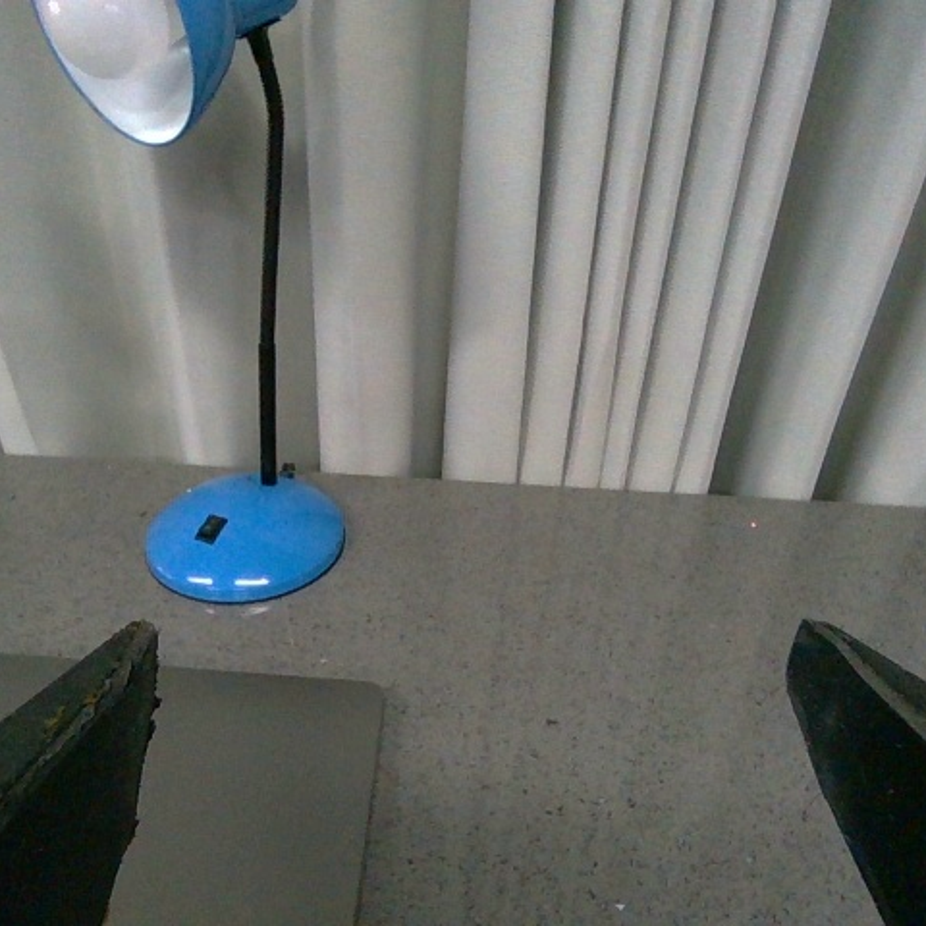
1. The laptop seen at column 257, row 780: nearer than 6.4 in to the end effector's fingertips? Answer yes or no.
No.
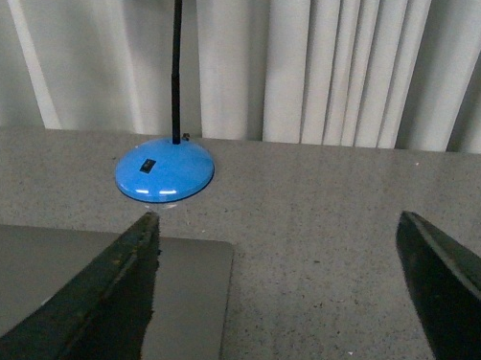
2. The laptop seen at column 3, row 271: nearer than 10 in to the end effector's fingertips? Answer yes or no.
No.
